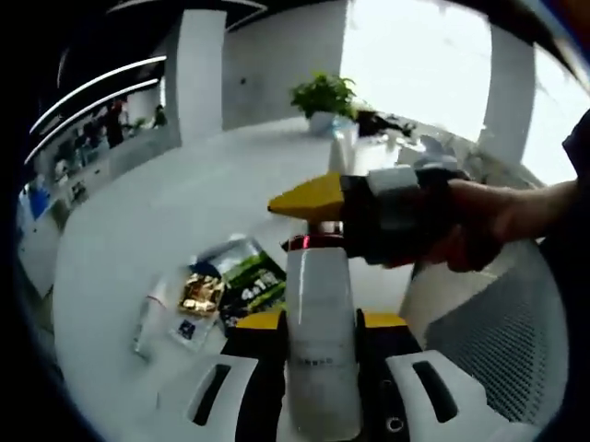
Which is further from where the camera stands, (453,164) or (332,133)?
(332,133)

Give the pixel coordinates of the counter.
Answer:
(138, 230)

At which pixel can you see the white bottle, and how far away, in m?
(318, 341), 0.081 m

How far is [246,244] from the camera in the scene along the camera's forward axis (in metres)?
0.30

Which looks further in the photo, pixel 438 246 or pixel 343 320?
pixel 438 246

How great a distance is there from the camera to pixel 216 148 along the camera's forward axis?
734 mm

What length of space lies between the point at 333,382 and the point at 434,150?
203mm

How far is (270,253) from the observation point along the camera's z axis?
0.29 m

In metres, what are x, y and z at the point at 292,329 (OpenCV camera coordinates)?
(-0.011, 0.051, 0.088)

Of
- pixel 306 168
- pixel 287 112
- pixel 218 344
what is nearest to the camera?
pixel 218 344

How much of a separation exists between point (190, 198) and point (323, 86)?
819 mm

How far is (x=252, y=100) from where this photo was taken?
2420 mm

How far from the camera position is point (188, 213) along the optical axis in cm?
35.9

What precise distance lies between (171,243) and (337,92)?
0.94 m

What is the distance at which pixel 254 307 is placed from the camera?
0.22m

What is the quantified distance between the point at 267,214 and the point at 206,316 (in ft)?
0.73

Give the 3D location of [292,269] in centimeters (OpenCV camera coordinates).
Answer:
(-1.2, 2.3, 10.4)

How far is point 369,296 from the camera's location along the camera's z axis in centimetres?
23.8

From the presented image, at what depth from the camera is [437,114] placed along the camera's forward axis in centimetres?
150.7
